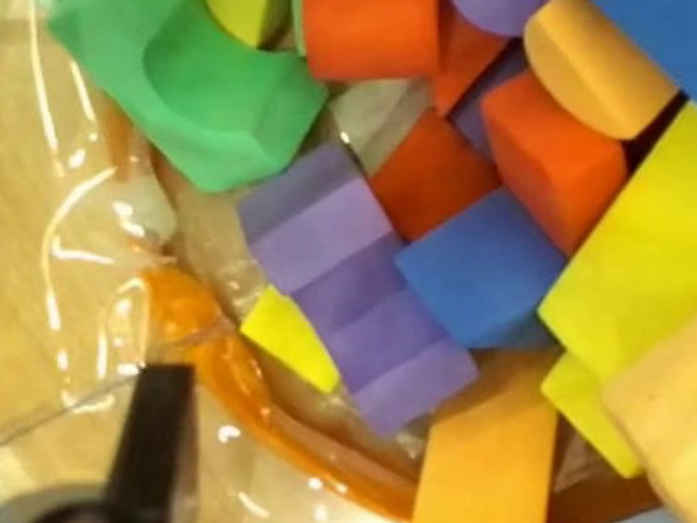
Checking: how far is the spot at (491,399) from my camera right now in cm?
36.6 centimetres
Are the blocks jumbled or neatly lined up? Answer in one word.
Jumbled
I need the actual distance from the spot at (609,369) to the ridged purple block at (361,291), not the on-screen one. (in cm)
7.8 centimetres
Which sits in front relative to the camera, the spot at (294,436) or the spot at (437,376)?
the spot at (437,376)
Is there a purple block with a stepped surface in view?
Yes, there is one near the middle.
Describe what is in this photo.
The photo shows toy blocks in green, purple, red, blue, yellow and orange, seen from close up. Shiny clear plastic and a curved orange edge run along the left and bottom, over a light tan surface. A dark gripper part is visible at the lower left.
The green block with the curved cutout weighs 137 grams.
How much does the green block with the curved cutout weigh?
It weighs 137 grams.
Is the ridged purple block at (361,291) or the spot at (281,427) the nearer one?
the ridged purple block at (361,291)
